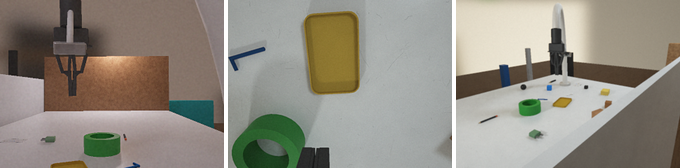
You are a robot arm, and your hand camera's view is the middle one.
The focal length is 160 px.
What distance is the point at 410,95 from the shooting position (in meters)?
0.29

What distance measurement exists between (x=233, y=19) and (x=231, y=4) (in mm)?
21

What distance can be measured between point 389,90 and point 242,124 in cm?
27.5

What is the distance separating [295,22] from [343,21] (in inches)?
2.88

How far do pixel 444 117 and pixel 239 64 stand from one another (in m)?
0.37

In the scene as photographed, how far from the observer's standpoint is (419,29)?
255 mm

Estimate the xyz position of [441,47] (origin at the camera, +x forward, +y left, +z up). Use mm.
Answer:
(264, -160, 58)

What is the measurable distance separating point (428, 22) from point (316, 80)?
19.5cm

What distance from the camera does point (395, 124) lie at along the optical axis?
12.02 inches

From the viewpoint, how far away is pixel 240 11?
0.787 ft

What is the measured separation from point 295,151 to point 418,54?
0.25 m

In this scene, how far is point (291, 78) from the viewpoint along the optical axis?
27.4 cm

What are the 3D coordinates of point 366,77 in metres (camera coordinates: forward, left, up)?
(0.276, -0.045, 0.011)

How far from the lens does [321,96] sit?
11.22 inches

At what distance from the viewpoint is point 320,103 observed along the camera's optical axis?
28.9cm

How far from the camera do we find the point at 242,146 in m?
0.26

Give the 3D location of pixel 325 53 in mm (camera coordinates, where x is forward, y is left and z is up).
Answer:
(259, 24, 48)

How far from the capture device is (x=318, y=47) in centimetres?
25.6
